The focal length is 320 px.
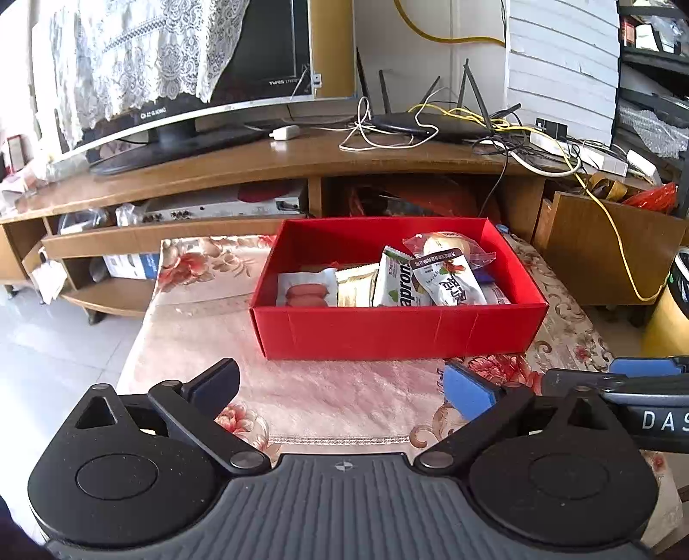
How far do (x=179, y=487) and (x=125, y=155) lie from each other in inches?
37.65

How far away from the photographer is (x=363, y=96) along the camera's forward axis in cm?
61.0

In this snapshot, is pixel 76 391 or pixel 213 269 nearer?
pixel 213 269

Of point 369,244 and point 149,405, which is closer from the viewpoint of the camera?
point 149,405

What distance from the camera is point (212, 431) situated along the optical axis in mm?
70

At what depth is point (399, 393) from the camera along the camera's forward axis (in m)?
0.285

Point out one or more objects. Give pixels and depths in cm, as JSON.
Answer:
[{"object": "red box", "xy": [400, 331], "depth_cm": 28.7}, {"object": "sausage pack", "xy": [307, 292], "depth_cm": 34.3}, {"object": "white-green packet", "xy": [398, 284], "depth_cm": 31.1}, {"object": "wooden TV stand", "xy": [301, 159], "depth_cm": 45.8}, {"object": "monitor", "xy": [267, 54], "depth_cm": 50.6}, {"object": "bagged bun", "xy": [445, 245], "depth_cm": 35.5}]

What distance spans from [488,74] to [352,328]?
79.8 cm

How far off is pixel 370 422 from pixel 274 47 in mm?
663

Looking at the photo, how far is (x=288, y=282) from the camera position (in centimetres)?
35.9

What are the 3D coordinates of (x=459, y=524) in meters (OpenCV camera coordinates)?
(0.020, 0.040, 0.042)

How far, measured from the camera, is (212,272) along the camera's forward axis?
44.6 cm

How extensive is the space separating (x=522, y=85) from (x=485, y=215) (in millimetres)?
410

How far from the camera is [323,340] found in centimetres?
29.6

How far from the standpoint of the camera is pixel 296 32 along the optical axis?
18.77 inches

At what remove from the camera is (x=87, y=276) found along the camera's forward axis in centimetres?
68.4

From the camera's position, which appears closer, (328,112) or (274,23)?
(274,23)

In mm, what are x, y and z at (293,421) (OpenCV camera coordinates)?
(-44, 114, 263)
